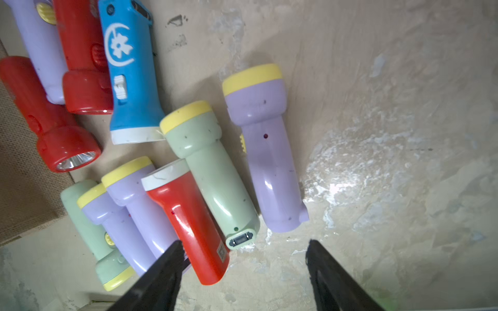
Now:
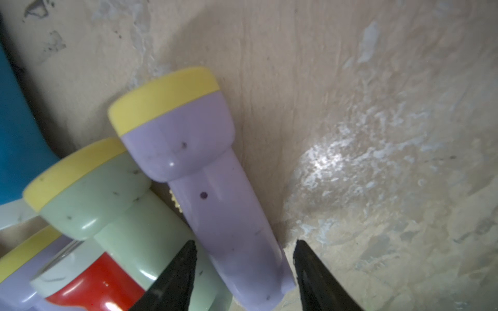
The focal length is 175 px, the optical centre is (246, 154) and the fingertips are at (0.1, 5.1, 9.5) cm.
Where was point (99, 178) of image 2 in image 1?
[203, 119]
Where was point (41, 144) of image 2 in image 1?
[158, 99]
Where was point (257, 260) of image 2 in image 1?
[287, 190]
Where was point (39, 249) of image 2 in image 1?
[140, 166]
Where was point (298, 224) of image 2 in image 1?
[314, 185]
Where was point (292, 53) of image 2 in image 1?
[327, 66]
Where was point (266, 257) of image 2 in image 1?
[293, 191]
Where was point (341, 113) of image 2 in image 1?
[354, 108]
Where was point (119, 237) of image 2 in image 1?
[202, 161]
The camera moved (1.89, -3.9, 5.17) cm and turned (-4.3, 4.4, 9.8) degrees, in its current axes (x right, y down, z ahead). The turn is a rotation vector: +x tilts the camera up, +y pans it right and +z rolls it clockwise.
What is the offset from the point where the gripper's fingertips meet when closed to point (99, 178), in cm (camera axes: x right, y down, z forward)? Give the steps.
In image 1: (203, 119)
Lens distortion: small
Without the rotation = (203, 119) rotated by (4.3, -4.4, -9.8) degrees = (181, 114)
Parallax in x = 181 − 99 = 82 px
Pixels from centre = 181 − 246 = -65 px
Depth = (focal length × move right − pixels from centre × move ahead) / parallax = (175 × 1.89 − (-65) × 5.17) / 82 = (330.75 − (-336.05)) / 82 = 666.8 / 82 = 8.1 cm
Right of the camera = (x − centre x) × depth / focal length = (99 − 246) × 8.1 / 175 = -6.8 cm
Down from the camera = (y − centre y) × depth / focal length = (178 − 154) × 8.1 / 175 = 1.1 cm
From the fingertips = (right, down, depth) − fingertips = (-6.8, 1.1, 8.1) − (0.1, 5.1, 9.5) = (-6.9, -4.0, -1.4) cm
If I closed now, would that point be between the fingertips? no
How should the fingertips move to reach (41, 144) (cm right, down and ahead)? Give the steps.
In image 1: (158, 99)
Lens distortion: small
Without the rotation = (158, 99) rotated by (4.3, -4.4, -9.8) degrees = (128, 100)
Parallax in x = 128 − 41 = 87 px
Pixels from centre = 128 − 246 = -118 px
Depth = (focal length × move right − pixels from centre × move ahead) / parallax = (175 × 1.89 − (-118) × 5.17) / 87 = (330.75 − (-610.06)) / 87 = 940.81 / 87 = 10.8 cm
Right of the camera = (x − centre x) × depth / focal length = (41 − 246) × 10.8 / 175 = -12.7 cm
Down from the camera = (y − centre y) × depth / focal length = (144 − 154) × 10.8 / 175 = -0.6 cm
From the fingertips = (right, down, depth) − fingertips = (-12.7, -0.6, 10.8) − (0.1, 5.1, 9.5) = (-12.8, -5.7, 1.3) cm
If I closed now, would that point be between the fingertips? no
